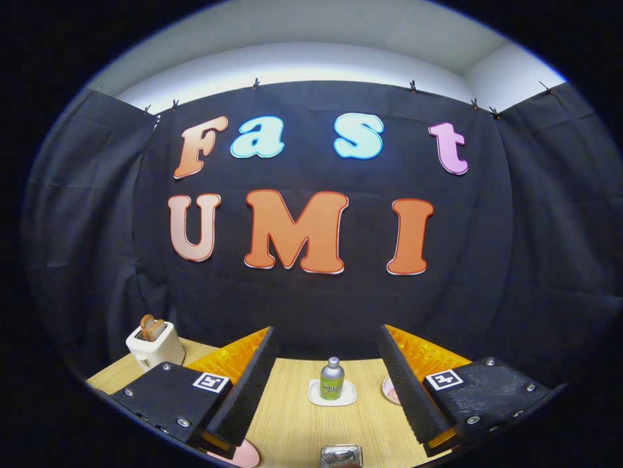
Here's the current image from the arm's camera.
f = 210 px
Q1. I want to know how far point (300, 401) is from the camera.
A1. ~41.2 centimeters

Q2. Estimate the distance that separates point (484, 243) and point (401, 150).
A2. ~54.4 centimeters

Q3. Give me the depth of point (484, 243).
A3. ~65.2 centimeters

